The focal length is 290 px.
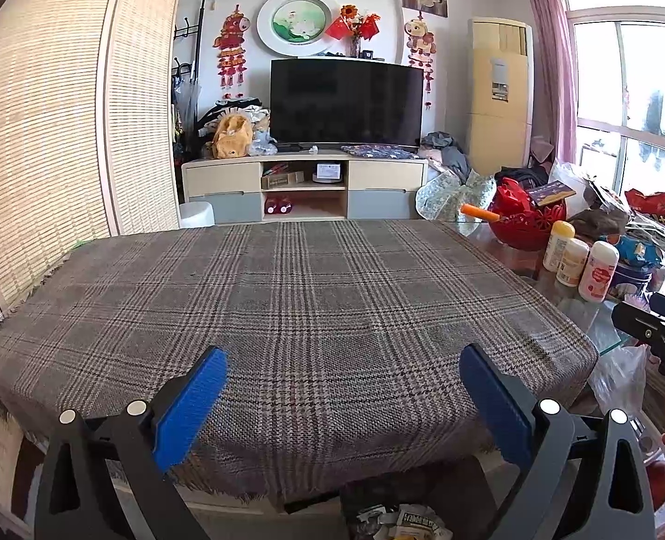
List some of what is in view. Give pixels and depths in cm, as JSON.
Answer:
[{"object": "bench", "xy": [546, 331], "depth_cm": 29.7}, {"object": "plaid cloth", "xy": [298, 302], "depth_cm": 37.2}]

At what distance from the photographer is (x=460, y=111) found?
1885 mm

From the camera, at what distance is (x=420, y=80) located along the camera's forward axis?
65.57 inches

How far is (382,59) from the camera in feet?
5.569

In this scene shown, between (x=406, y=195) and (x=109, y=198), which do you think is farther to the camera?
(x=406, y=195)

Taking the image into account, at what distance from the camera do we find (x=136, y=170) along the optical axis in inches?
31.56

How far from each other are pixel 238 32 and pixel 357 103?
1.090 metres

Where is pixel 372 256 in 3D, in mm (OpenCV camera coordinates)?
(70, -23, 501)

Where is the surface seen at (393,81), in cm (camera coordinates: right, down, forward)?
(41.7, -132.1, 166.4)

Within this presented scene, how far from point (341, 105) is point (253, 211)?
3.068 ft

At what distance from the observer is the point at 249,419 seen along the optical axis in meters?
0.211

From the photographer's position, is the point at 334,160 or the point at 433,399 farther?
the point at 334,160

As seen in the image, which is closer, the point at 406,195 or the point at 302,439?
the point at 302,439

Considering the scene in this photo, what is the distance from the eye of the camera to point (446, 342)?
0.298m

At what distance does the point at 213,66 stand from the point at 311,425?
229.7 cm

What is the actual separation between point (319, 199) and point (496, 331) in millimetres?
1680

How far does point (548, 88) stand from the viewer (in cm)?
132.0

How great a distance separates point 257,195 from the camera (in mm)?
1592
